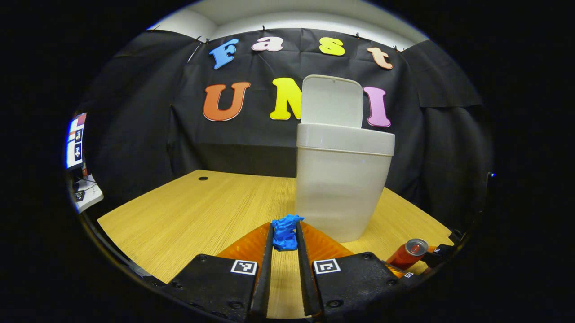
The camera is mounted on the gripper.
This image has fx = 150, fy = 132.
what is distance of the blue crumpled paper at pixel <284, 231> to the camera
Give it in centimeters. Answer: 13.2 cm
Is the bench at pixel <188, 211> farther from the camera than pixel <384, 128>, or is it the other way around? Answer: pixel <384, 128>
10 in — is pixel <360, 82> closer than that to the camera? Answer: no
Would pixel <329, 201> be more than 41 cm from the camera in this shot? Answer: no
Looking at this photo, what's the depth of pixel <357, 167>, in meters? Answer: 0.222 m
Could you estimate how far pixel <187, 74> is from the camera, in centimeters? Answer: 65.6 cm
